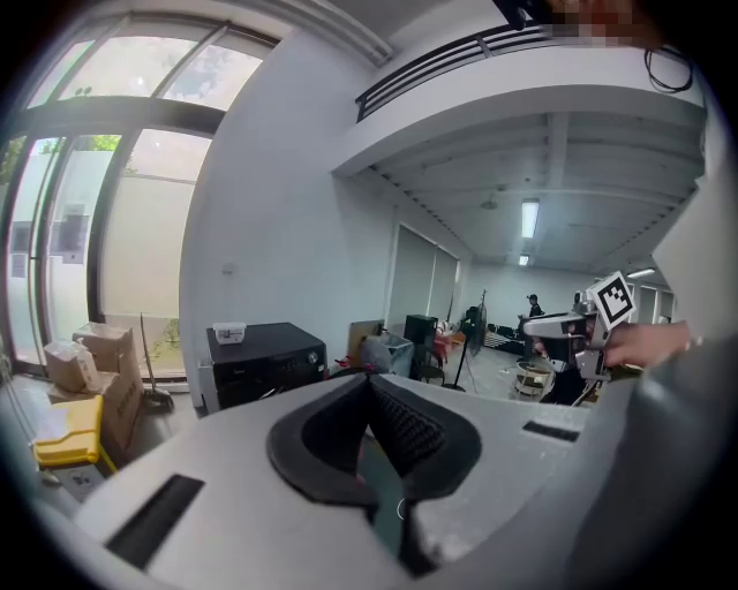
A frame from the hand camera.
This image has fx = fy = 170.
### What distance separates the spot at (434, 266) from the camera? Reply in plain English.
The distance from the camera to the spot at (434, 266) is 4.00 m.

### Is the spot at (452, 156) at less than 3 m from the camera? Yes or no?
yes

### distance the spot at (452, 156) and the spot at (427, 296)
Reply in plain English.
Straight-line distance, the spot at (452, 156) to the spot at (427, 296): 2.96 m.

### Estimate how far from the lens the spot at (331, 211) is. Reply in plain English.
Along the camera's viewing axis, the spot at (331, 211) is 1.78 m out.

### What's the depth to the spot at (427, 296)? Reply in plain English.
The camera is separated from the spot at (427, 296) by 3.92 m.

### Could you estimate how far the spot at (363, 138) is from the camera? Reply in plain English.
The distance between the camera and the spot at (363, 138) comes out to 1.29 m.

